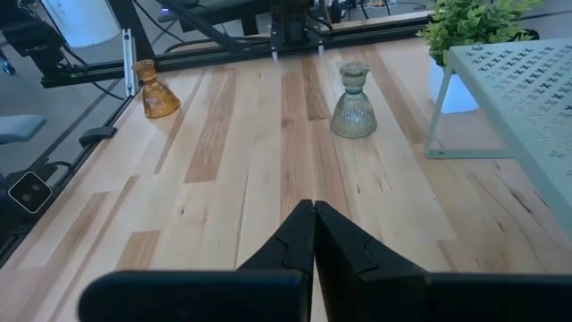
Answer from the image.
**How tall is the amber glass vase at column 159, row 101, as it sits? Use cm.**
The amber glass vase at column 159, row 101 stands 8.7 cm high.

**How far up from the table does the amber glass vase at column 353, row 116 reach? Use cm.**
The amber glass vase at column 353, row 116 stands 9.0 cm high.

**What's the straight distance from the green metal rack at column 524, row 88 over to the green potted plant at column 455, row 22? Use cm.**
distance from the green metal rack at column 524, row 88 to the green potted plant at column 455, row 22 is roughly 19.0 cm

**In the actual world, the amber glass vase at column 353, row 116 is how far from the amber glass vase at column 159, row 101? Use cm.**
Measured in 3D, the distance from the amber glass vase at column 353, row 116 to the amber glass vase at column 159, row 101 is 35.5 cm.

